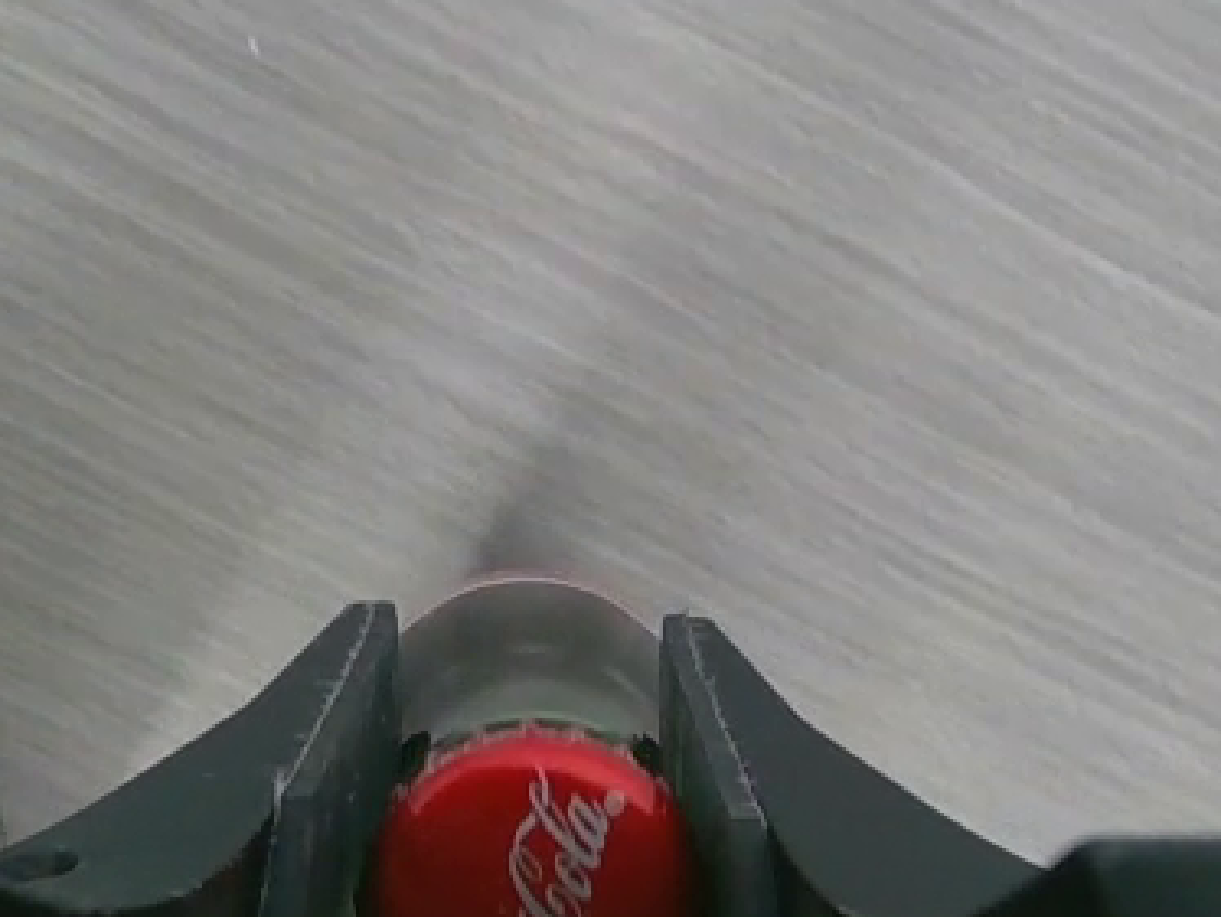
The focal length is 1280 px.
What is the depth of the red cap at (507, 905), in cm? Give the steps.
Physical span ≈ 2.7 cm
Edges: (360, 905), (700, 905)
Apparent span = 700 - 360 = 340 px
Depth = focal length * physical span / apparent span = 1280 * 2.7 / 340 = 10.2 cm
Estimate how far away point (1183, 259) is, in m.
0.363
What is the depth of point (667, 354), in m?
0.350
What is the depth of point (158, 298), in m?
0.342
